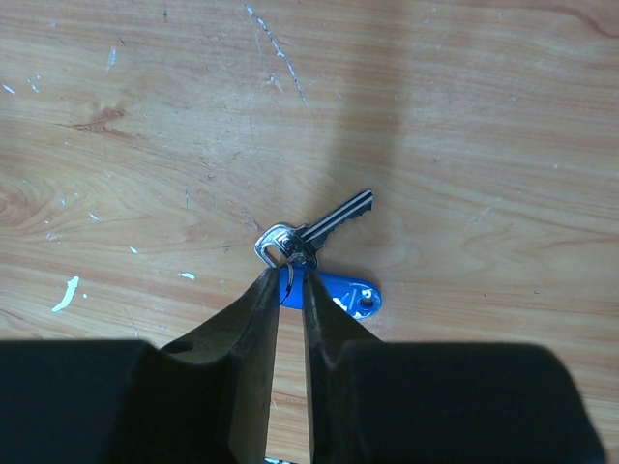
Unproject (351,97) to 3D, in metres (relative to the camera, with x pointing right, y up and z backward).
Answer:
(0.014, 0.042, -0.120)

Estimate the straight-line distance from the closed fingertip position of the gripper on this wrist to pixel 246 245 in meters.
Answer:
0.023

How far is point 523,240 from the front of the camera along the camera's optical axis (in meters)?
0.136

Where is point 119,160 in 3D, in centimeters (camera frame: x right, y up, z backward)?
(-7.2, 2.6, -14.4)

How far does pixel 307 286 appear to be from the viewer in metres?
0.124

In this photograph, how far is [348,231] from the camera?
5.69 inches

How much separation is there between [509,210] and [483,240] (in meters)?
0.014

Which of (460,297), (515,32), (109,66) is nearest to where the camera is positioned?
(515,32)

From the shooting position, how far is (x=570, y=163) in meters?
0.120

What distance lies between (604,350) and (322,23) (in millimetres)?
169

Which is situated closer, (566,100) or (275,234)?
(566,100)

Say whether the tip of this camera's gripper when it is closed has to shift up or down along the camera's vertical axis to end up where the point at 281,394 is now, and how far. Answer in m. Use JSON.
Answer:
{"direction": "down", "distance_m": 0.069}

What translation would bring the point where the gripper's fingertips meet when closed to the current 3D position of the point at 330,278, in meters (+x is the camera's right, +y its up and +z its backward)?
(0.016, 0.000, -0.004)

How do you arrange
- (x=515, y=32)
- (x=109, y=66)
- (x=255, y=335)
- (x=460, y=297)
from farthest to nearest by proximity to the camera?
1. (x=460, y=297)
2. (x=109, y=66)
3. (x=515, y=32)
4. (x=255, y=335)

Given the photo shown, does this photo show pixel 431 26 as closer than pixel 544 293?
Yes

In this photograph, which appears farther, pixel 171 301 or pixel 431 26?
pixel 171 301

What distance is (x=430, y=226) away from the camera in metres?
0.138

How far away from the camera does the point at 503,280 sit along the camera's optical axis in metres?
0.145

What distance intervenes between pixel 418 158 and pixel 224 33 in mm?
74

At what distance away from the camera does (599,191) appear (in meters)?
0.123

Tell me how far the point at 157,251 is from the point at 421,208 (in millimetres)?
112

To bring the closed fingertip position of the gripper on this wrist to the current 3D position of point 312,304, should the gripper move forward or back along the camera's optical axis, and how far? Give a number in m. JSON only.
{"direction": "back", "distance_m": 0.043}

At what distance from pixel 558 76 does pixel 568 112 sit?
0.012 metres

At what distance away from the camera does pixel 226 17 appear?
113mm

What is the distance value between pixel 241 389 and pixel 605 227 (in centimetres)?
13.5

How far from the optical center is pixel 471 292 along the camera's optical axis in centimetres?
15.0

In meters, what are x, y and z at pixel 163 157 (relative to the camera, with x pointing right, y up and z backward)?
(-0.053, 0.027, -0.140)
